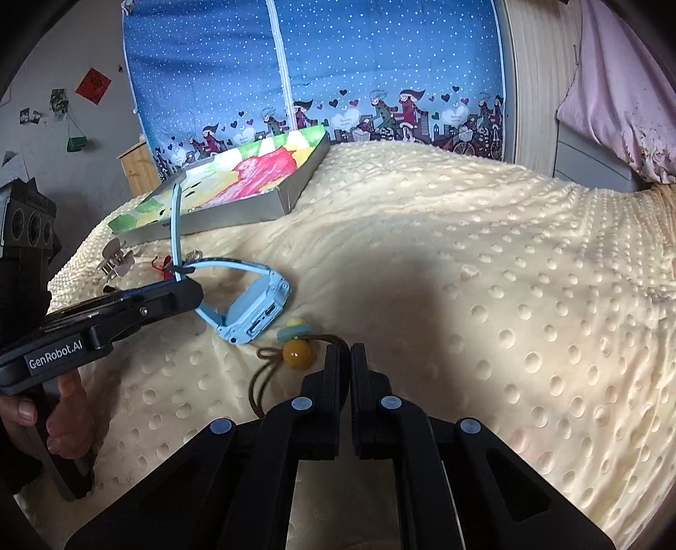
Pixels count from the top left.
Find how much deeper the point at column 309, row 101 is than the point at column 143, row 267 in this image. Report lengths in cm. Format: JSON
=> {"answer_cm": 45.5}
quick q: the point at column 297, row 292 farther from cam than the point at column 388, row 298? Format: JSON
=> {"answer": true}
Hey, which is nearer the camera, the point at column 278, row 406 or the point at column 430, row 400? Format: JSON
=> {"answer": "point at column 278, row 406"}
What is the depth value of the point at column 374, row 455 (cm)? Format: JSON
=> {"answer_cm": 6.7}
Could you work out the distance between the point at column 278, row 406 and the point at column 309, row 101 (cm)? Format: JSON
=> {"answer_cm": 91.5}
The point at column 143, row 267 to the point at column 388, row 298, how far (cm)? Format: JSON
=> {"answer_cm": 29.4}
